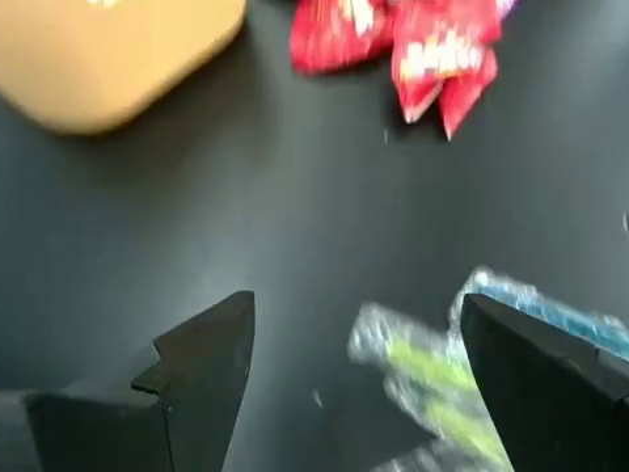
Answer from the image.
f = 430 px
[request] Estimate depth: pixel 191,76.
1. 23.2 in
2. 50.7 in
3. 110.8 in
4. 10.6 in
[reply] 4
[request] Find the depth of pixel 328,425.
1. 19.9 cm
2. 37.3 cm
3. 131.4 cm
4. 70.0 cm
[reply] 1
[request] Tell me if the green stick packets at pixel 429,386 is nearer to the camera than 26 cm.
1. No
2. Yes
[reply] 2
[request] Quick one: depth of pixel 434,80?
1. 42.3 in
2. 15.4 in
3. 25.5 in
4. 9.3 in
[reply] 4
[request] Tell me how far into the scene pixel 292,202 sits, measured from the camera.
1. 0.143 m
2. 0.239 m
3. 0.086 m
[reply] 2
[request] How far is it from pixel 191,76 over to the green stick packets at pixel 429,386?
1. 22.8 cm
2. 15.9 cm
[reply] 1
